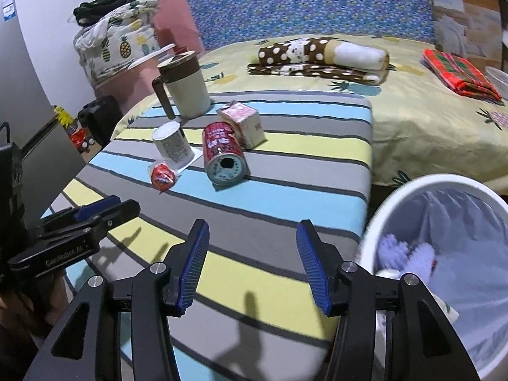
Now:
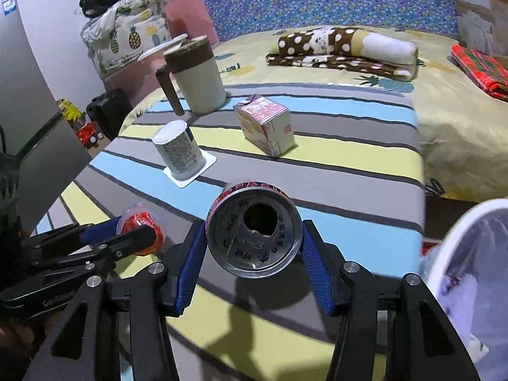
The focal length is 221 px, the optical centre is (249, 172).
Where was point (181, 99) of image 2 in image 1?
[173, 106]
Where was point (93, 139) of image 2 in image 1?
[84, 144]
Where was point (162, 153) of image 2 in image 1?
[160, 147]
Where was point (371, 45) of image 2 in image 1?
[342, 53]
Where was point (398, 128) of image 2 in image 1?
[352, 123]
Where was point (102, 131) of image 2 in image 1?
[93, 137]
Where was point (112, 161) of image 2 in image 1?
[111, 159]
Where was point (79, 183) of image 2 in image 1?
[81, 179]
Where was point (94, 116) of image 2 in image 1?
[85, 122]
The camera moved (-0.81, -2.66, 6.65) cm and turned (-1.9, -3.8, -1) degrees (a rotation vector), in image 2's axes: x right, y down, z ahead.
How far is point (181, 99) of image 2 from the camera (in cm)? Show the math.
Match in image 1: (173, 106)
Lens distortion: too large to triangulate
Estimated depth ≈ 49.5 cm
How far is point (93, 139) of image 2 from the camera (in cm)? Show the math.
Match in image 1: (84, 144)
Lens distortion: too large to triangulate
Estimated depth ≈ 102.2 cm
